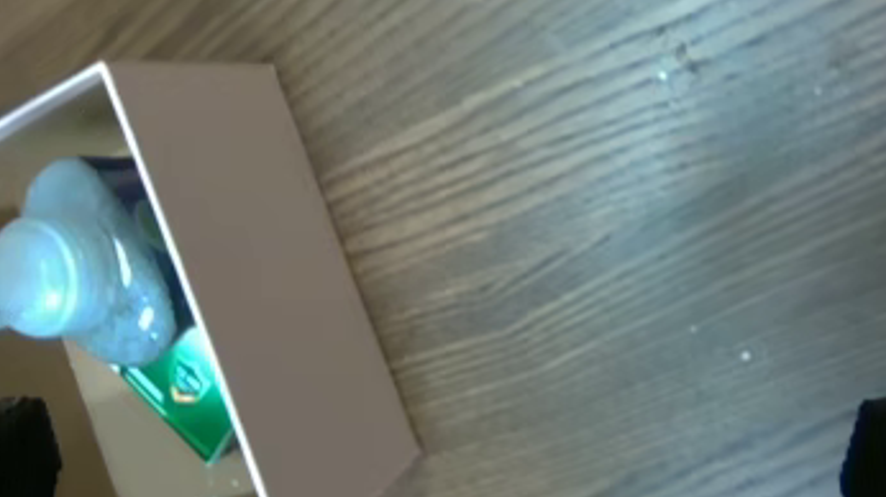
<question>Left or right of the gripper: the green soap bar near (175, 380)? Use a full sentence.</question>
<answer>The lateral correction needed for the green soap bar near (175, 380) is to the left.</answer>
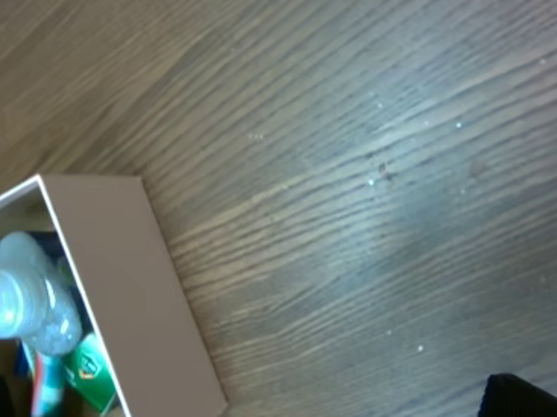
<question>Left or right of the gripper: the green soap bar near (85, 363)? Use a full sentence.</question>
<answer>The lateral correction needed for the green soap bar near (85, 363) is to the left.</answer>
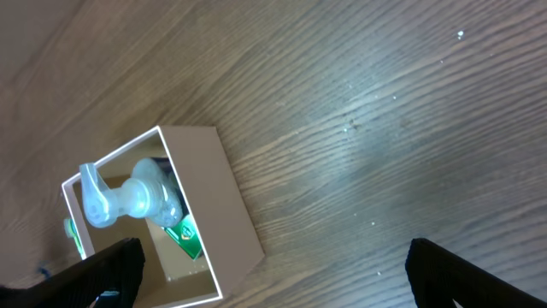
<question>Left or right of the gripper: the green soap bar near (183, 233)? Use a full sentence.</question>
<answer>The lateral correction needed for the green soap bar near (183, 233) is to the left.</answer>
